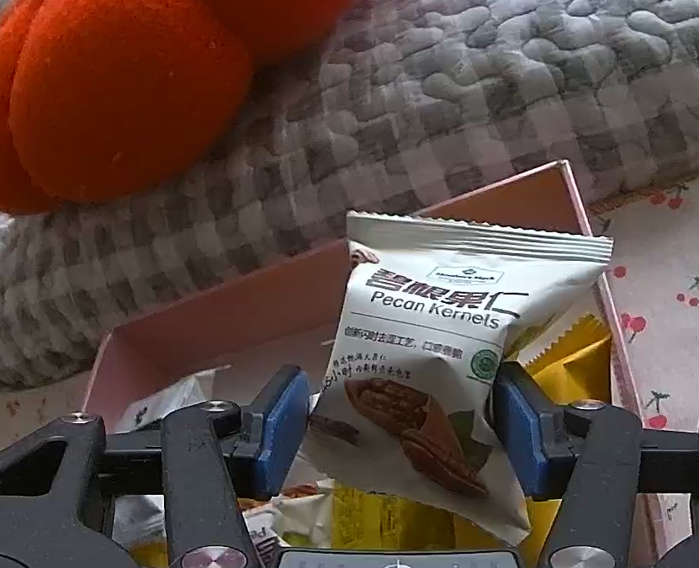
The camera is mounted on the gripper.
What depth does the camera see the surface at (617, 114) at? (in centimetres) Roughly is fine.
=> That's 24 cm.
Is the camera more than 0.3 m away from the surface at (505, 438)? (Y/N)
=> N
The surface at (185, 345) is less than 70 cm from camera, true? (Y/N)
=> Y
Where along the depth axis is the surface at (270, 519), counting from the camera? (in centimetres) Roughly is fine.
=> Roughly 21 cm.
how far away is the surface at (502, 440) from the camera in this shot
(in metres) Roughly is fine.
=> I'd say 0.11 m.
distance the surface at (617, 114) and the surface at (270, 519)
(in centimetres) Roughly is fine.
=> Looks like 21 cm.
